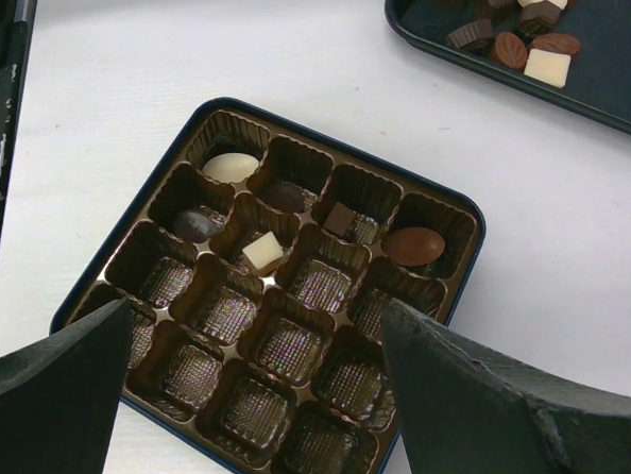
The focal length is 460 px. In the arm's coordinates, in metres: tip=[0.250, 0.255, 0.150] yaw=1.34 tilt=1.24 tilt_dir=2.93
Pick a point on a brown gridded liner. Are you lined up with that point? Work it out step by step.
Brown gridded liner: pixel (237, 344)
Where the gripper would land if lowered straight down: (270, 363)
Offset right in the image: about -0.015 m
Offset up in the image: about 0.004 m
Image right, in the arm's axes = (cos(yaw), sin(yaw)) = (cos(1.34), sin(1.34)) = (0.229, 0.973)
Image up, in the arm's axes = (-sin(yaw), cos(yaw)) = (-0.973, 0.229)
Move = offset right * image right + offset up * image up = -0.015 * (0.229, 0.973) + 0.004 * (-0.973, 0.229) = (-0.007, -0.014) m
New position = tip + move = (0.250, 0.255) + (-0.007, -0.014) = (0.243, 0.241) m
Length of the move = sqrt((-0.007)^2 + (-0.014)^2) = 0.016 m
Lined up (within 0.02 m)? 0.016 < 0.02, so yes
